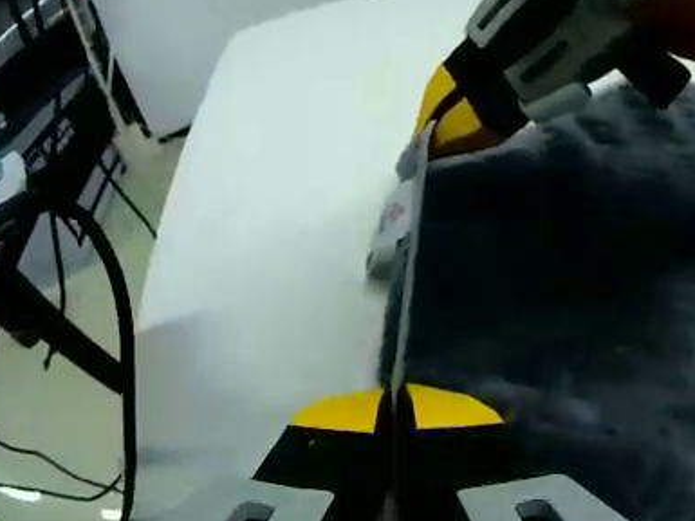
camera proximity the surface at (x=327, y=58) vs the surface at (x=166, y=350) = surface at (x=166, y=350)
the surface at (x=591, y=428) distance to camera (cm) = 10.6
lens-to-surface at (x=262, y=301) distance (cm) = 20.9
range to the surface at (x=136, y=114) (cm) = 217.1
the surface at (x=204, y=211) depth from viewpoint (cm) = 28.4
